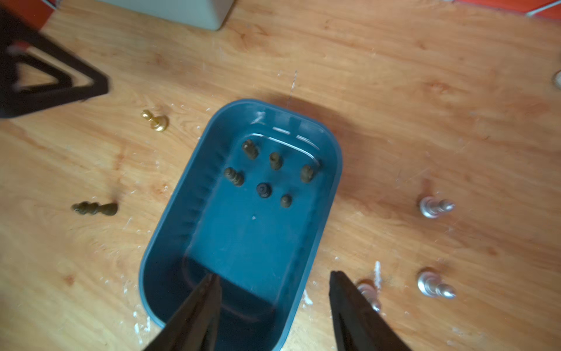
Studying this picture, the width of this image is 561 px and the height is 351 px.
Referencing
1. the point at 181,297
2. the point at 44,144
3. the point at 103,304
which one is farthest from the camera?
the point at 44,144

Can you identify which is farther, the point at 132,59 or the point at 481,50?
the point at 132,59

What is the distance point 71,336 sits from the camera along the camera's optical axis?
0.27 meters

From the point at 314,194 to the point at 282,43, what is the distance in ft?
0.81

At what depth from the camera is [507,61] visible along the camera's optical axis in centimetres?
28.6

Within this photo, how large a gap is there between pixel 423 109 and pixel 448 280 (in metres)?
0.21

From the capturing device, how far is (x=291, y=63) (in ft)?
1.07

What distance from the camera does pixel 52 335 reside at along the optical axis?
268mm

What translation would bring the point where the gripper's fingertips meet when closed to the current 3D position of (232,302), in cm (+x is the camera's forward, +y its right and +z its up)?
(15.3, -5.4, -10.5)

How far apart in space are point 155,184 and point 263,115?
0.20 meters

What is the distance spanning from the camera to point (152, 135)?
0.33 meters

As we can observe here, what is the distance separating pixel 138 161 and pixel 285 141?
0.783ft

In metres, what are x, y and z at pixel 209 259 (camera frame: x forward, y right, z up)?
(0.264, -0.088, -0.111)

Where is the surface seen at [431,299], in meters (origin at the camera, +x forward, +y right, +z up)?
(0.229, 0.184, -0.140)

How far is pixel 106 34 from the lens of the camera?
1.289 feet

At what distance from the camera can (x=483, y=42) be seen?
29.8 centimetres

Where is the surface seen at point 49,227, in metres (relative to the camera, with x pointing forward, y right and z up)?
(0.307, -0.352, -0.083)

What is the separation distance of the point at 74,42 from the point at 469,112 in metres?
0.71

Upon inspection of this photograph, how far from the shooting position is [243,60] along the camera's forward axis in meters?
0.34

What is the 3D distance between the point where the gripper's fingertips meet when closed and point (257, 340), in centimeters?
18.3

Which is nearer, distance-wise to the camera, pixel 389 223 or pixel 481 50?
pixel 389 223

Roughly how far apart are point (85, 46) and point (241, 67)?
332 millimetres

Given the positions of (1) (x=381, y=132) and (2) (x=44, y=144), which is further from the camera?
(2) (x=44, y=144)

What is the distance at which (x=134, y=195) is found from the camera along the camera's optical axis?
0.995 feet

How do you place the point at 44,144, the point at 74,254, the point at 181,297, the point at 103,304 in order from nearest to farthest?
the point at 181,297, the point at 103,304, the point at 74,254, the point at 44,144

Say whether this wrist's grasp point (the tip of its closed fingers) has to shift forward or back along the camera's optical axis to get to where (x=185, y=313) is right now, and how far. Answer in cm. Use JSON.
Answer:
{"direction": "back", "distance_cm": 2.7}

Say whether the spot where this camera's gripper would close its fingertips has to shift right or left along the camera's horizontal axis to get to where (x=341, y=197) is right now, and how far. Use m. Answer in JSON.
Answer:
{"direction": "right", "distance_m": 0.090}
